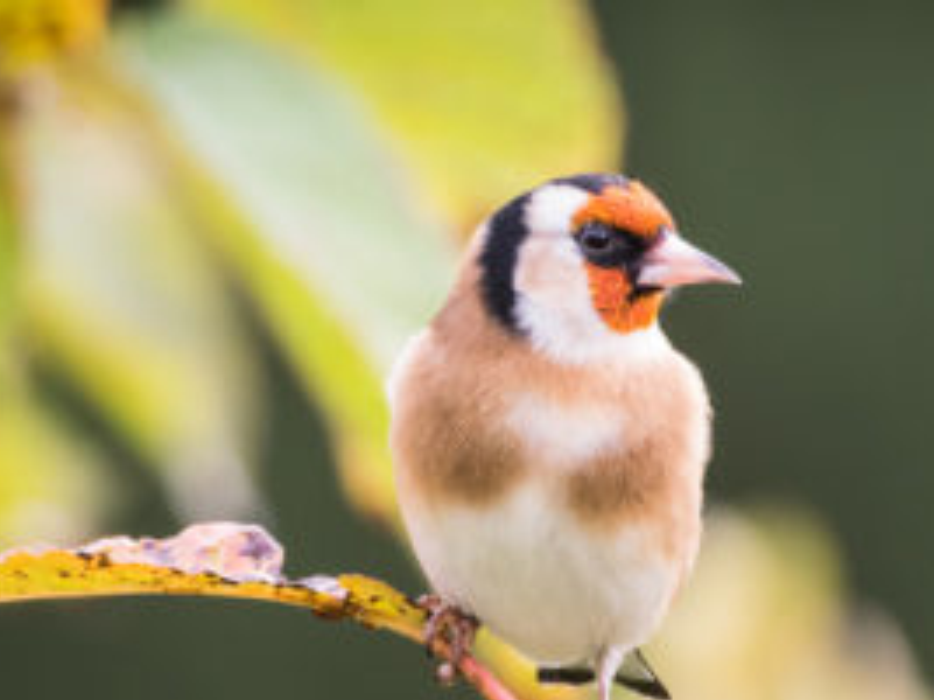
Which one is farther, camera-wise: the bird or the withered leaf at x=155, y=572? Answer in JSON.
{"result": "bird"}
